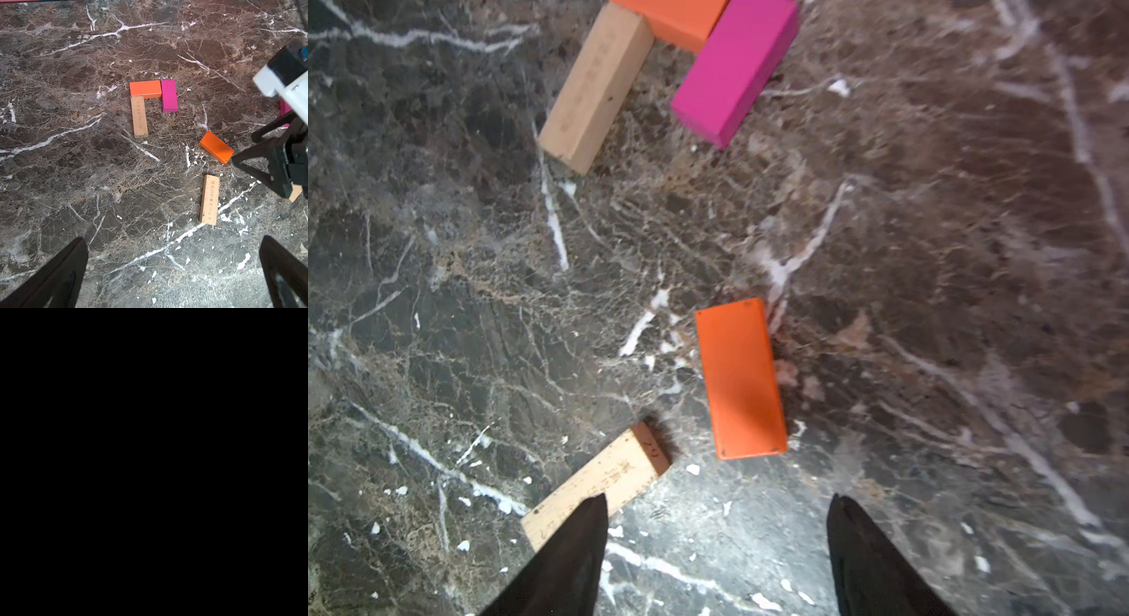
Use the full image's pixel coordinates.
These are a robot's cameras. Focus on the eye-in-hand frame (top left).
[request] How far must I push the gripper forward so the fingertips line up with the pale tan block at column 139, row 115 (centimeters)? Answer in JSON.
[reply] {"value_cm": 25.2}
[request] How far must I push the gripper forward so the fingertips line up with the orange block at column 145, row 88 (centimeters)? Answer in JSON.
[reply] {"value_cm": 29.0}
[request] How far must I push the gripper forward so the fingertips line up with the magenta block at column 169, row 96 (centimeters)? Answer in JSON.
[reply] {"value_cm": 28.7}
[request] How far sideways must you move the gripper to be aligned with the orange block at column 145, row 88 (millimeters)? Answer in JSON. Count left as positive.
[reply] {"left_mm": 51}
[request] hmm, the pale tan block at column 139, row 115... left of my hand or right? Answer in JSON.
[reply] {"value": "left"}
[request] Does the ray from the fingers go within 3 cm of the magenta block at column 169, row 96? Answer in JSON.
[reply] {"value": true}
